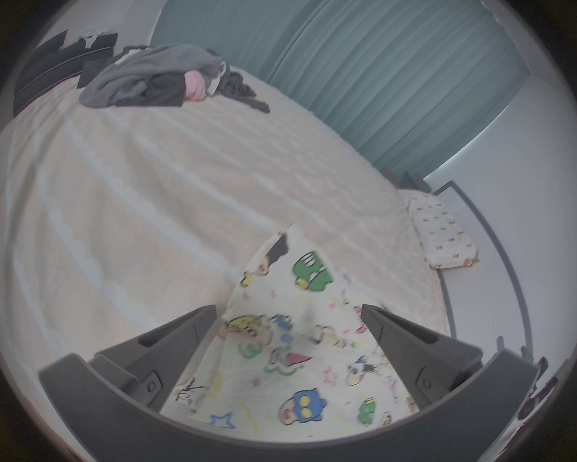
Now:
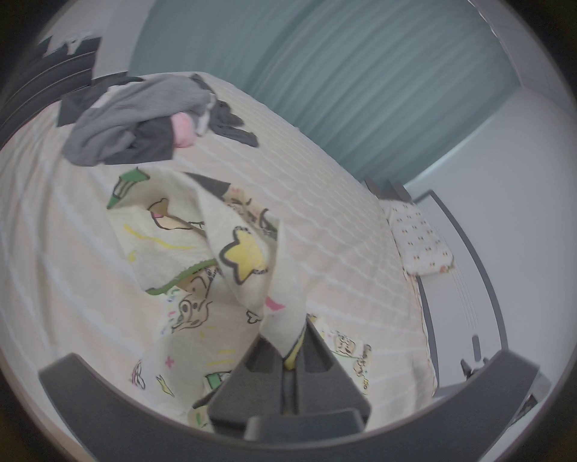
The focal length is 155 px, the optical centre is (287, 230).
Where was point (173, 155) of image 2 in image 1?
[182, 104]
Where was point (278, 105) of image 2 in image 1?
[293, 93]
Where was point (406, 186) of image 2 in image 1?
[425, 179]
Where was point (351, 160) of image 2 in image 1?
[367, 150]
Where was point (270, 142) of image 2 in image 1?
[282, 113]
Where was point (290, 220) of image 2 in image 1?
[301, 171]
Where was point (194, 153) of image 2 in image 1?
[204, 106]
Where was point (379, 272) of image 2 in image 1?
[402, 253]
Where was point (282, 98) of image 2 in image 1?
[296, 86]
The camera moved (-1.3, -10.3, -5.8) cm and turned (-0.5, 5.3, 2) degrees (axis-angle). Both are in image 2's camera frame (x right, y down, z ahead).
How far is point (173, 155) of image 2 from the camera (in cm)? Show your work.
Match in image 1: (182, 104)
Lens distortion: too large to triangulate
Depth ≈ 26.5 cm
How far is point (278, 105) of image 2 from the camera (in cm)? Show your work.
Match in image 1: (293, 93)
Lens distortion: too large to triangulate
Depth ≈ 106.6 cm
